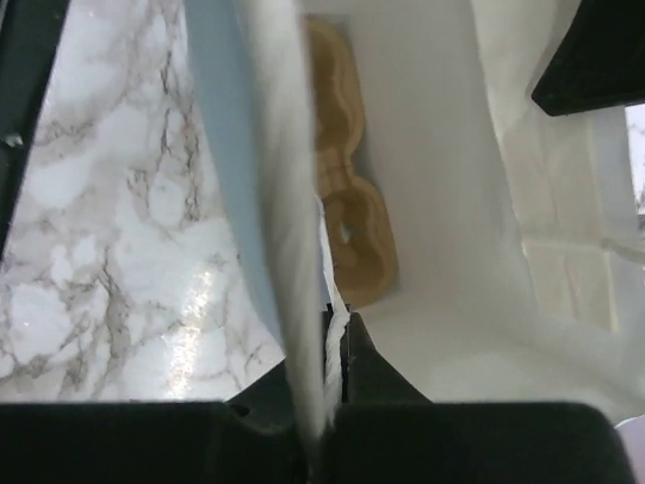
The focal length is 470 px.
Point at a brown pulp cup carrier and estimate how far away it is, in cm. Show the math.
Position in the image: (351, 218)
Opposite edges: (318, 18), (373, 302)
Apparent size = sqrt((373 - 318)**2 + (302 - 18)**2) = 289 px
True size ~ 18.6 cm
Depth = focal length * true size / apparent size = 470 * 18.6 / 289 = 30.2 cm
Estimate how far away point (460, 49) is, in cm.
21.3
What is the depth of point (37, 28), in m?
0.311
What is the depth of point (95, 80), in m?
0.327
